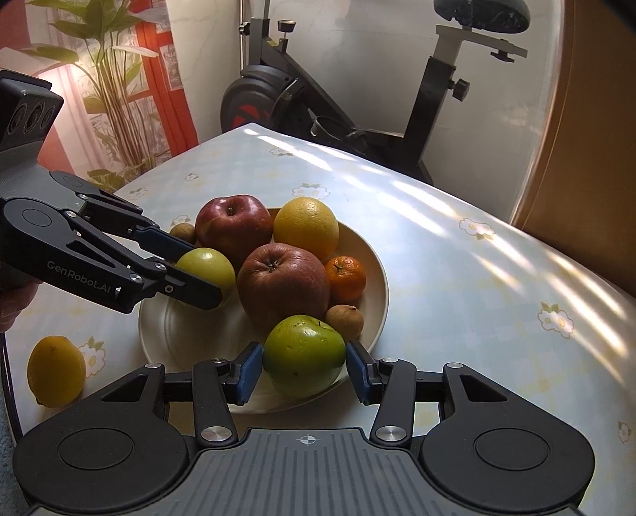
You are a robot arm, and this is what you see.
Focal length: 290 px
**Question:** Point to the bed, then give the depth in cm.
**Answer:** I can't see the bed here.

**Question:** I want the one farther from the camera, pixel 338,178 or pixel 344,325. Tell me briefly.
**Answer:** pixel 338,178

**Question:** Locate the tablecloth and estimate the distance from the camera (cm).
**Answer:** 457,278, 24.6 centimeters

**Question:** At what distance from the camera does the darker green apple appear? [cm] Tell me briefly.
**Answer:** Looks like 13.5 centimeters.

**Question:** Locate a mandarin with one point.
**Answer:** 345,278

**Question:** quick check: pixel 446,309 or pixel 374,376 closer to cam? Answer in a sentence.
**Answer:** Pixel 374,376 is the nearer one.

